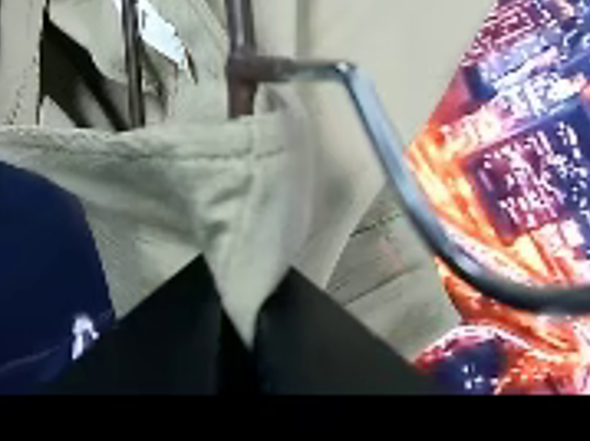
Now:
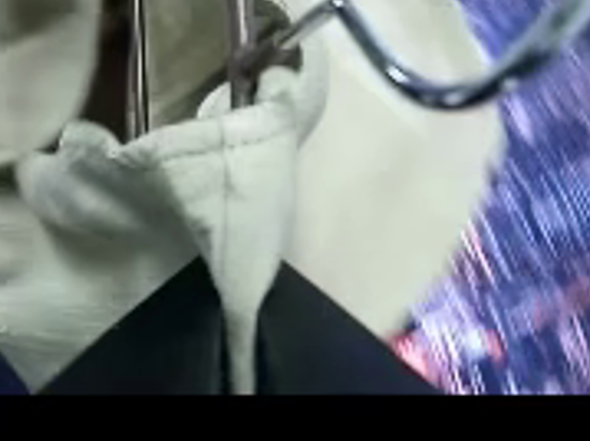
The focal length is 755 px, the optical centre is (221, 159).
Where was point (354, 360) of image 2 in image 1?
on the gripper
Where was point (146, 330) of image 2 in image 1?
on the gripper
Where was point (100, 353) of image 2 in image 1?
on the gripper
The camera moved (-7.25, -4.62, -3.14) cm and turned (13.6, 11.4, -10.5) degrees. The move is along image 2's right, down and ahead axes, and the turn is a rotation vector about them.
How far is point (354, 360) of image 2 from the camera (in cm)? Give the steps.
In image 1: it moves with the camera, so can't triangulate
Depth by eye ≈ 10.8 cm
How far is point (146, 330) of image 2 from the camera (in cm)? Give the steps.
In image 1: it moves with the camera, so can't triangulate
Depth by eye ≈ 11.6 cm
